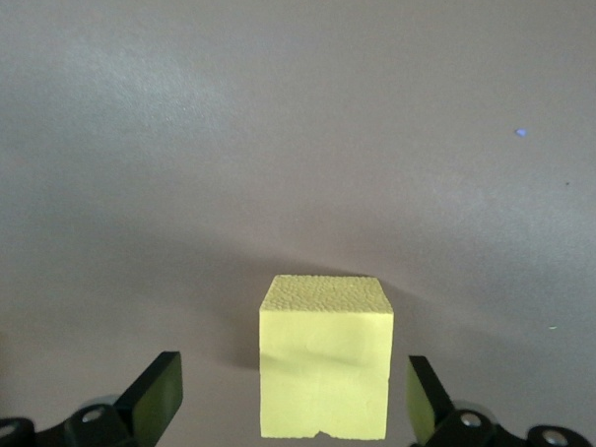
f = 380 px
To grab the yellow block at <325, 356>, do I steer left or right?
Answer: right
